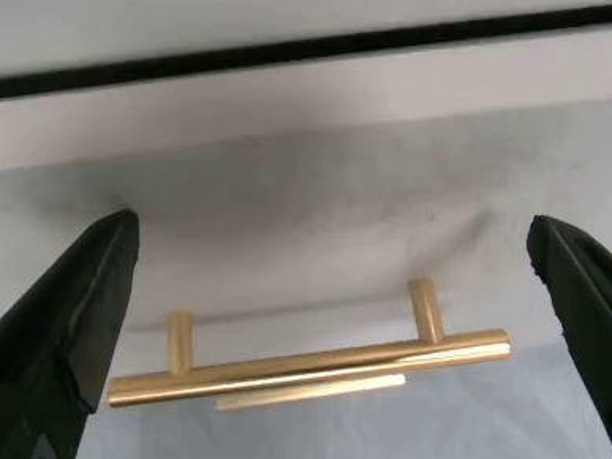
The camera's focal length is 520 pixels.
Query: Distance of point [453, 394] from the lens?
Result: 532 mm
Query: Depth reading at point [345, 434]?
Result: 531 mm
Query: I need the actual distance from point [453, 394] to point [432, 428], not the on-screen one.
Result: 41 mm
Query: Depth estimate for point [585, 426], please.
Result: 502 mm
